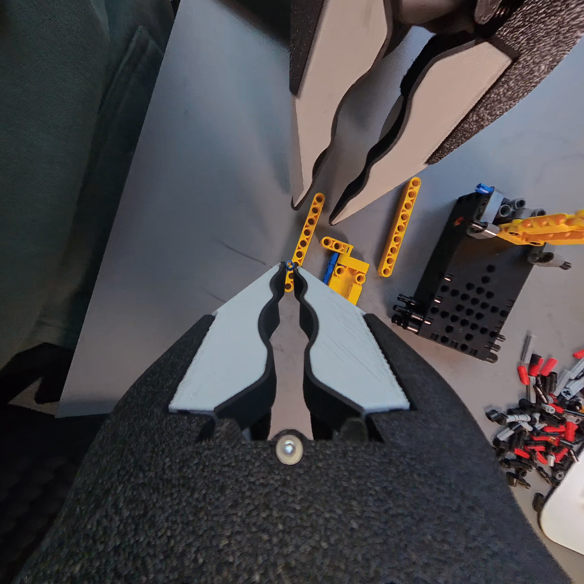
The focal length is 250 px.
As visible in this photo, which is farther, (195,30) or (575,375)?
(575,375)

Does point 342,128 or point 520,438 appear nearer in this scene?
point 342,128

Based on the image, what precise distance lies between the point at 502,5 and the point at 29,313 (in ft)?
0.839

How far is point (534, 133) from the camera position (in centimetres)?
17.9

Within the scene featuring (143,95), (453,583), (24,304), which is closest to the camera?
(453,583)

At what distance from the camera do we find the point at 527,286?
0.195 metres

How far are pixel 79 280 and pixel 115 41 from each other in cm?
15.1

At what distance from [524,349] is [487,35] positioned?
218 millimetres

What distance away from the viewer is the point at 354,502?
0.044m

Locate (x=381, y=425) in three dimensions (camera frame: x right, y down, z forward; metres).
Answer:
(0.022, 0.033, 0.060)

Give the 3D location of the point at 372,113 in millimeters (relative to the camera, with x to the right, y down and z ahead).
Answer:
(56, -124, 170)

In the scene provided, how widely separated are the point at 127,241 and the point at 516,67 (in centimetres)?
21.5

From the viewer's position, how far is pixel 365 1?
82 millimetres

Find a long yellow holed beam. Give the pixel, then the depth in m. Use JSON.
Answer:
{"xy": [306, 236], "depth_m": 0.171}

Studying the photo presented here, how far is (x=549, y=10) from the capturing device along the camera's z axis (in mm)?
76

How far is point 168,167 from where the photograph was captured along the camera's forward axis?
165 mm

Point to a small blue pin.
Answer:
[288, 265]

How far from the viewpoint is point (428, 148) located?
0.371ft

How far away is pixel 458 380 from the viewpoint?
202mm
